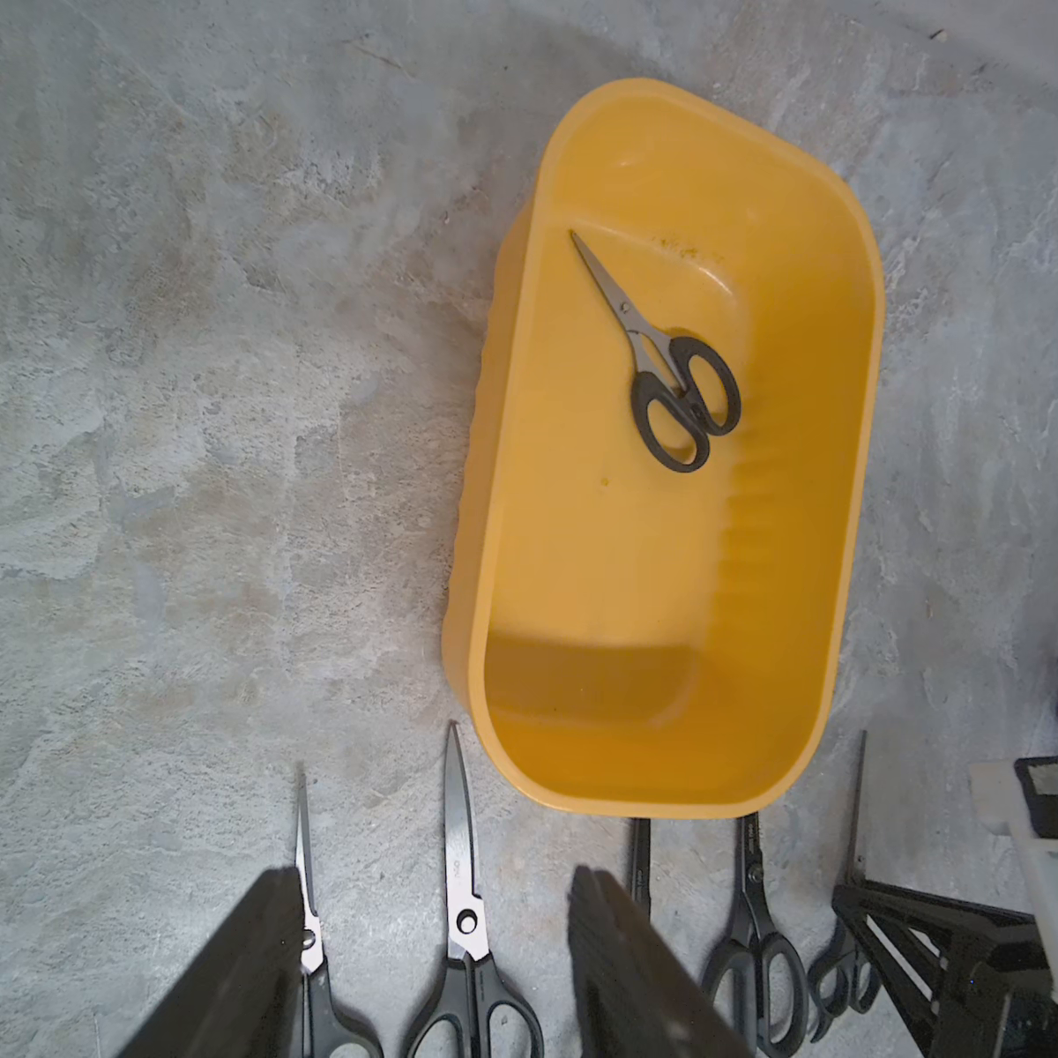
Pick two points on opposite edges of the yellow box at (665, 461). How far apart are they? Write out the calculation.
Actual span: about 24.1 cm
Edges: (616, 815), (715, 107)
Span in pixels = sqrt((715 - 616)^2 + (815 - 107)^2) = 715 px
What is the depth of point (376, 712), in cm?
24.7
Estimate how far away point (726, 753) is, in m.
0.258
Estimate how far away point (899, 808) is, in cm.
35.0
